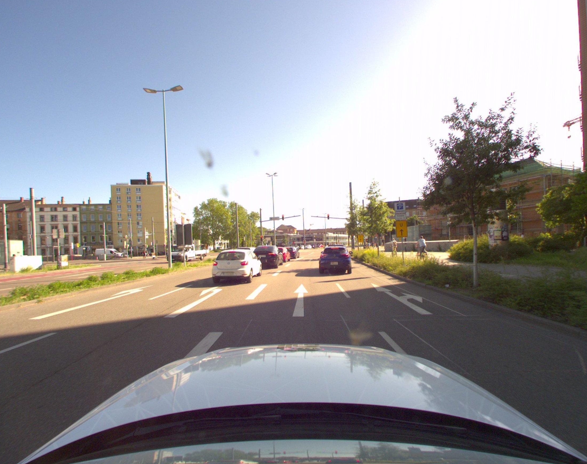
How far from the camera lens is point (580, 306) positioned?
4.16 meters

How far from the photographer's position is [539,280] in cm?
549

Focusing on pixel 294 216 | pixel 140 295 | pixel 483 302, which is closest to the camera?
pixel 483 302

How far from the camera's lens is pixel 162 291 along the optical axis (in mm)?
9083

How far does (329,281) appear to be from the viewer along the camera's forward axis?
11089 millimetres

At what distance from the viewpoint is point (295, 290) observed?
28.9 ft

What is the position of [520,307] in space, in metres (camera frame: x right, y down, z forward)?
(4.95, 1.62, 5.51)

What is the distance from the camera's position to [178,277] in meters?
13.6

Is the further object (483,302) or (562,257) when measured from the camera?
(562,257)

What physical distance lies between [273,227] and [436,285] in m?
38.8

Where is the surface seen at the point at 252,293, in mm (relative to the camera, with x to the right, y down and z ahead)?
(-1362, 2010, 8360)

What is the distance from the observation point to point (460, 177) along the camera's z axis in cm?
741

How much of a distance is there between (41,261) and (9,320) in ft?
68.3

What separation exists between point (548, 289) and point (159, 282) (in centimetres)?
1305

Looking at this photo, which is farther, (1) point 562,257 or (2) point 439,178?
(1) point 562,257

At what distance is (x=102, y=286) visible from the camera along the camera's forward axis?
32.2ft

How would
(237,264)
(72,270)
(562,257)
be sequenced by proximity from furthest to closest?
(72,270)
(562,257)
(237,264)

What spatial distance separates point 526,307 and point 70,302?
11688 mm

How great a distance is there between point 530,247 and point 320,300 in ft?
54.4

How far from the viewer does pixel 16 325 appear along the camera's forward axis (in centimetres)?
519

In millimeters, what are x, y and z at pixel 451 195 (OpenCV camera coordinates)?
(4520, -1005, 7428)

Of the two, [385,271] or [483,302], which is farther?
[385,271]

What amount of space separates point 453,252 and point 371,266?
6188 mm
